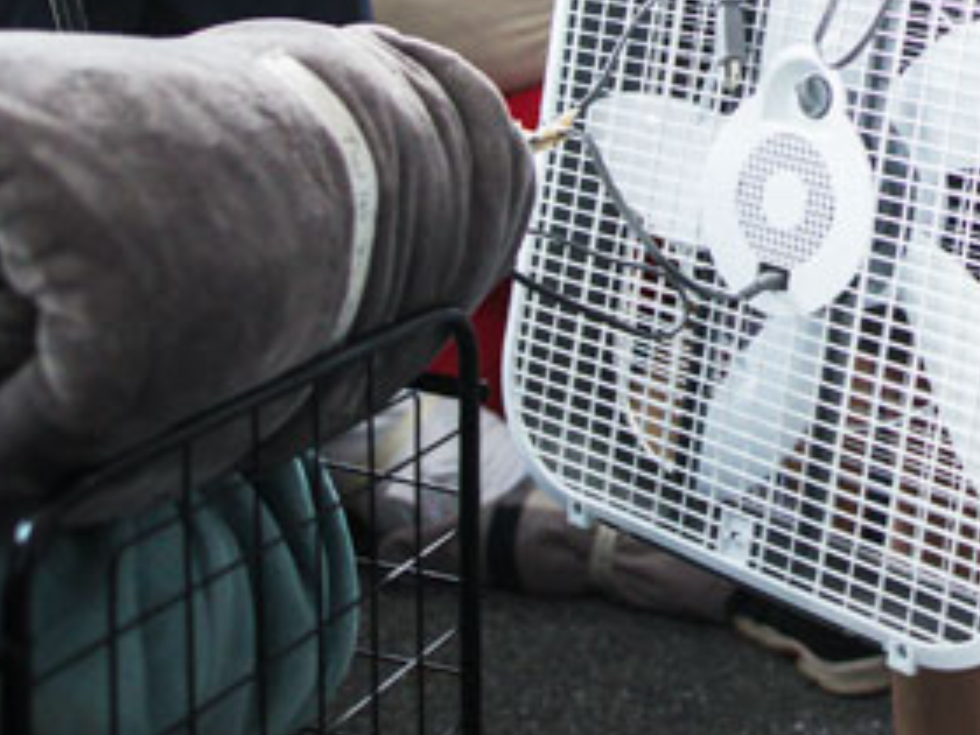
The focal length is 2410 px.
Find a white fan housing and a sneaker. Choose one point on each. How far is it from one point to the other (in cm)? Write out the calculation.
White fan housing: at (873, 229), depth ≈ 164.9 cm
Sneaker: at (813, 645), depth ≈ 252.1 cm
Offset in the image plane ≈ 44.3 cm
Depth offset = 252.1 − 164.9 = 87.2 cm
Total distance = √(offset in the image plane² + depth offset²) = √(44.3² + 87.2²) = 97.8 cm
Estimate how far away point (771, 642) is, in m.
2.576
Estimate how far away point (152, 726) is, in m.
1.290
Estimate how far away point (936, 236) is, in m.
1.617
